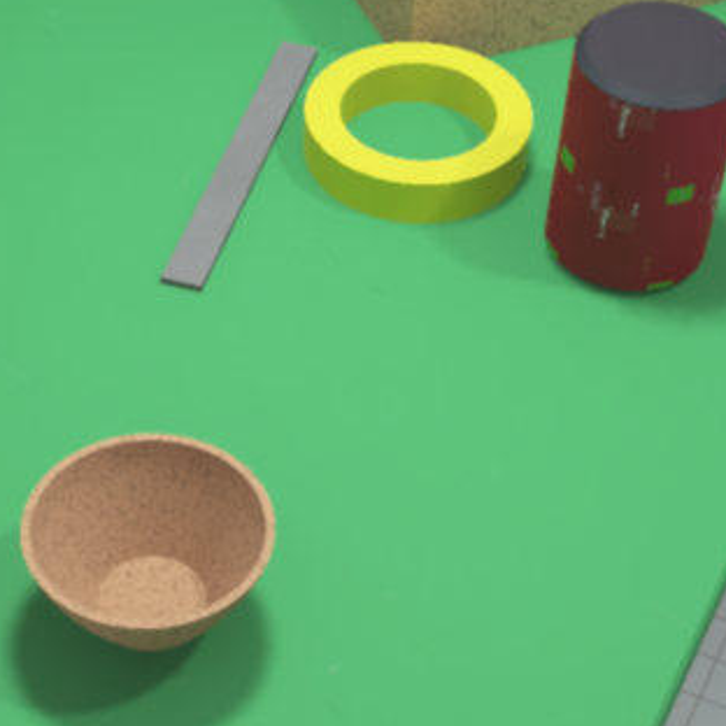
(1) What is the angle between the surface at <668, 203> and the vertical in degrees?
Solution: 0
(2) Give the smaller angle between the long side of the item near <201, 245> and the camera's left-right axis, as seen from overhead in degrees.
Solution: 75
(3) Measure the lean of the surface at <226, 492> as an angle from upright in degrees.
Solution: 23
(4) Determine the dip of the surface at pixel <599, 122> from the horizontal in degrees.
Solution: 90
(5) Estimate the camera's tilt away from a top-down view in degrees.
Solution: 45
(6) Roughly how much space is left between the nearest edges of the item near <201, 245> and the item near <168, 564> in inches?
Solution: 5.5
